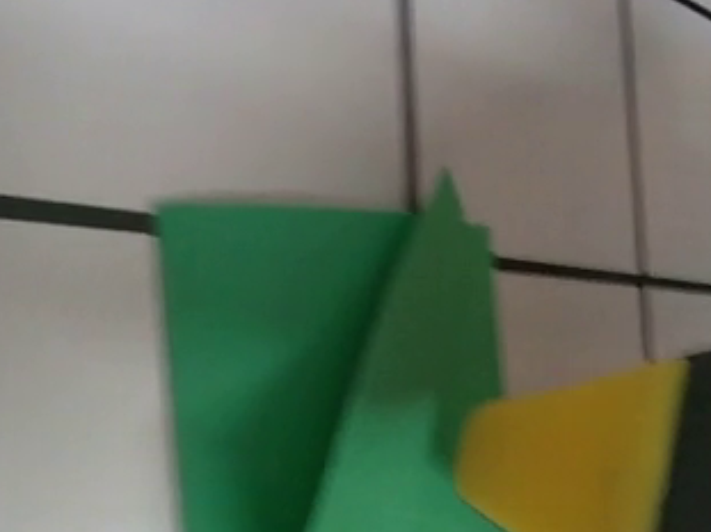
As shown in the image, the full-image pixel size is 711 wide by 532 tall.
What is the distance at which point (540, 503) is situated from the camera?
130 millimetres

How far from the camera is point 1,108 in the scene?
0.146 metres

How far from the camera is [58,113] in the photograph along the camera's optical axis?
0.153 metres

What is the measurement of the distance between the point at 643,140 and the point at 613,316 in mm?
61

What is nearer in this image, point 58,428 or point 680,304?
point 58,428

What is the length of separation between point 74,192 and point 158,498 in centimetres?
5.4

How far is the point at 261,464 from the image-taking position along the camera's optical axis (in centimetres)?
17.0

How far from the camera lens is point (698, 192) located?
1.005 ft

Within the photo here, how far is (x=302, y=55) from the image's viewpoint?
0.628ft

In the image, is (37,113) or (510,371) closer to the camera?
(37,113)

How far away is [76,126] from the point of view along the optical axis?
0.507 ft

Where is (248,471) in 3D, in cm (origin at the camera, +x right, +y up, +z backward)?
(-2.0, -3.9, -16.8)

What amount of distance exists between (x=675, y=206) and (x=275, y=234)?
0.166 metres

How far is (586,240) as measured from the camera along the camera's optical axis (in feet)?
0.837

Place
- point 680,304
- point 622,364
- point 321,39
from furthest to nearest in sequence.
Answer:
1. point 680,304
2. point 622,364
3. point 321,39

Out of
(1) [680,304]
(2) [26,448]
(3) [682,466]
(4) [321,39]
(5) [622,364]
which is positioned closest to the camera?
(3) [682,466]

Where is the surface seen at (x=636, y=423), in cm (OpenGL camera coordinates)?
(3.9, -2.2, -12.3)

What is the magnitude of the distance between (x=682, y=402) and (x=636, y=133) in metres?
0.177

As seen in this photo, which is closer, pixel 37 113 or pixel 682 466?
pixel 682 466

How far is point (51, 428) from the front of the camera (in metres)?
0.144

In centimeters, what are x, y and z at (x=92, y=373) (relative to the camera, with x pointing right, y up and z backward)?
(-4.3, -1.8, -15.0)

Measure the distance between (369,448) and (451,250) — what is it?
0.054 metres

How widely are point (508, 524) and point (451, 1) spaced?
0.461 feet
